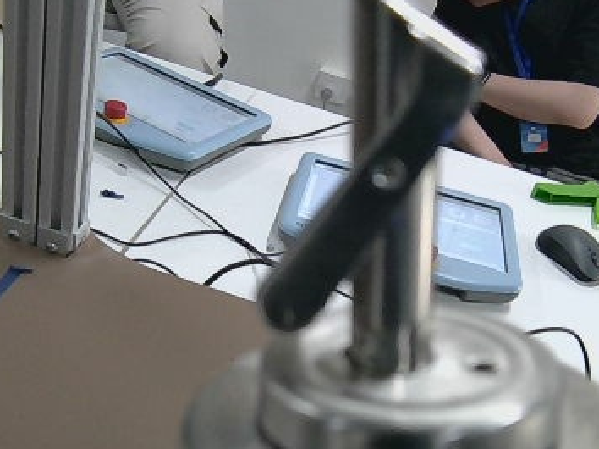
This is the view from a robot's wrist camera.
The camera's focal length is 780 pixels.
### Looking at this photo, what's the depth of the spot at 386,31 (cm)?
Approximately 13.8 centimeters.

### How far is the spot at 105,221 from where the picture was taken (cm)?
Approximately 88.8 centimeters.

### Report the depth value at the spot at 170,300. Answer in cm.
Approximately 63.1 centimeters.

